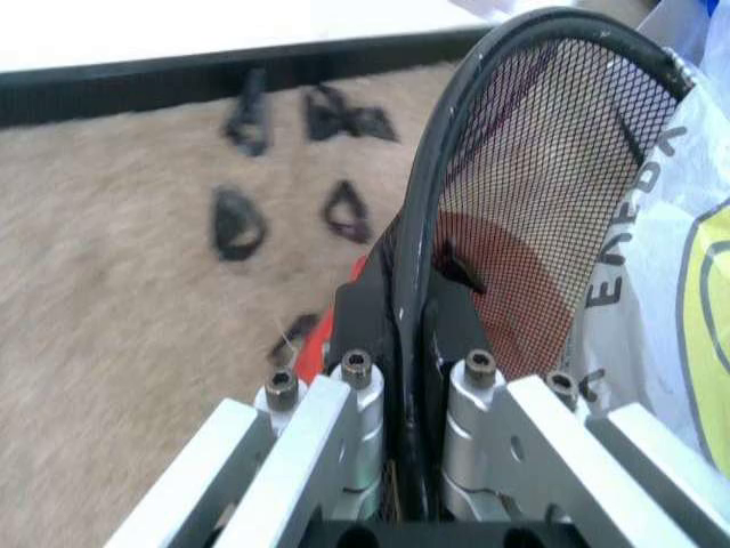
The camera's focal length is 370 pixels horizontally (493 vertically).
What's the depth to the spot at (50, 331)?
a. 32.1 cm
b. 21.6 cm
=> a.
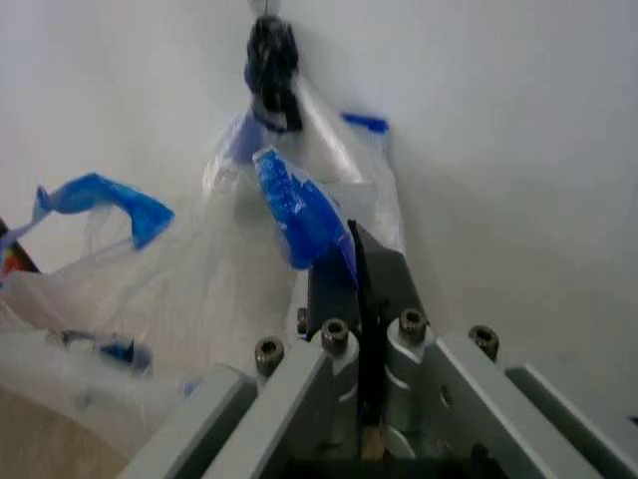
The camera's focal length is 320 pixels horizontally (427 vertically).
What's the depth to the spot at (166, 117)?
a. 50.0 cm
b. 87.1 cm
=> a.
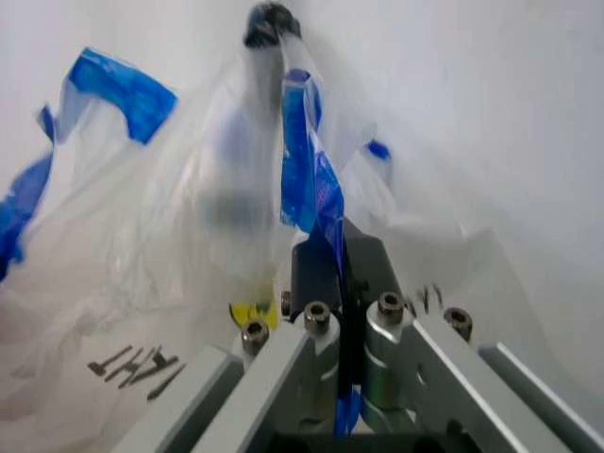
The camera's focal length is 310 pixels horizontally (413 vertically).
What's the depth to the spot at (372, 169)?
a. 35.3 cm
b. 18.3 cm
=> a.
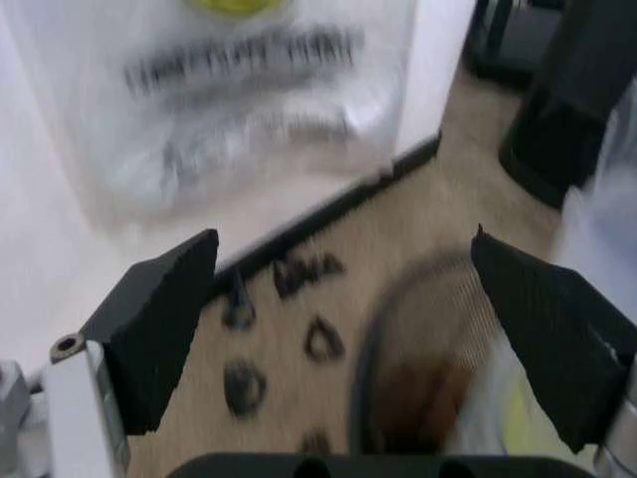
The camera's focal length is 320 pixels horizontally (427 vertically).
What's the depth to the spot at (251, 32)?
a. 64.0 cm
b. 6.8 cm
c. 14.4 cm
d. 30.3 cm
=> d.
